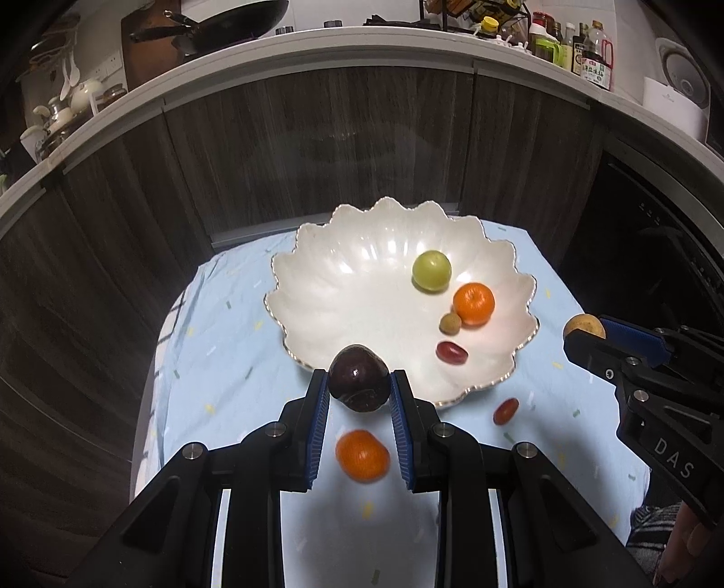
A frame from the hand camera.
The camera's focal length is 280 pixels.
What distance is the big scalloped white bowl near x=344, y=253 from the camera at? Roughly 35.8 centimetres from the viewpoint.
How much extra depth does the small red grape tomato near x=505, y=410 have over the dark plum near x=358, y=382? I'd say 11.8 centimetres.
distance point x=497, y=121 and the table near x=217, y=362 Looks like 65.2 centimetres.
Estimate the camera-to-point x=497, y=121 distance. Point x=497, y=121 sits about 42.9 centimetres away.
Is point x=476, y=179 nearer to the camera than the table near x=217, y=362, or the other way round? The table near x=217, y=362 is closest.
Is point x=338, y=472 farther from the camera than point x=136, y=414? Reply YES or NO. NO
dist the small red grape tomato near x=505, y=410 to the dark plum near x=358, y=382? It comes to 19.5 centimetres.
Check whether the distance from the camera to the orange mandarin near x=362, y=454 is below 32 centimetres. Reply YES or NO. YES
